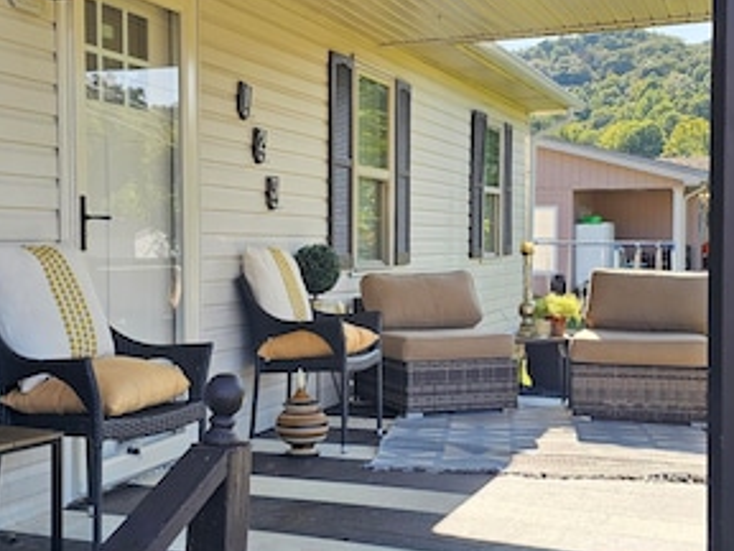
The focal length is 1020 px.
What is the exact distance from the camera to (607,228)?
20.9 metres

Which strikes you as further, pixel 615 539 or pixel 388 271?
pixel 388 271

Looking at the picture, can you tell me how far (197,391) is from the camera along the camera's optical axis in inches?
142

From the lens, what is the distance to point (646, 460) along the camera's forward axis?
15.8ft

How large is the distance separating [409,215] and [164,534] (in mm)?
6341

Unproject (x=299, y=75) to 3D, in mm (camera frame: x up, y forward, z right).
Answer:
(1174, 5990, -406)

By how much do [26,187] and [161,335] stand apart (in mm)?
1204

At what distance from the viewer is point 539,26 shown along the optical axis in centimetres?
681

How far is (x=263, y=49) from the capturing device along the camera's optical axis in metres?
5.52

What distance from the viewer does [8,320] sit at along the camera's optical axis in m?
3.24

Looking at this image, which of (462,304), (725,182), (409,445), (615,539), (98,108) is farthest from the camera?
(462,304)

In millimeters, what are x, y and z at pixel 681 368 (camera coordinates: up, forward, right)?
(-523, 5840, 1741)

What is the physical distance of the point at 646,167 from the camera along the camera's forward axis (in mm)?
20556

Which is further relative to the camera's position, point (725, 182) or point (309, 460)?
point (309, 460)

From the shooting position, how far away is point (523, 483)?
4.32m

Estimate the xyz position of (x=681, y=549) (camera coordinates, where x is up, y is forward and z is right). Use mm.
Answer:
(-885, 3362, 1006)

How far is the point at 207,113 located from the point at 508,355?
2422 millimetres

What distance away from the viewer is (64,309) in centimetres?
339

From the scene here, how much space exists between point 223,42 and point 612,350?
2810mm

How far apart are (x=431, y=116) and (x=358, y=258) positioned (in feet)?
6.76

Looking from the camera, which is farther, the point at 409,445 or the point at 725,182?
the point at 409,445

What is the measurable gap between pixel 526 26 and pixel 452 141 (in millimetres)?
2342

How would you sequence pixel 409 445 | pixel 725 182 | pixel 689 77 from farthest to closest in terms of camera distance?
pixel 689 77 → pixel 409 445 → pixel 725 182
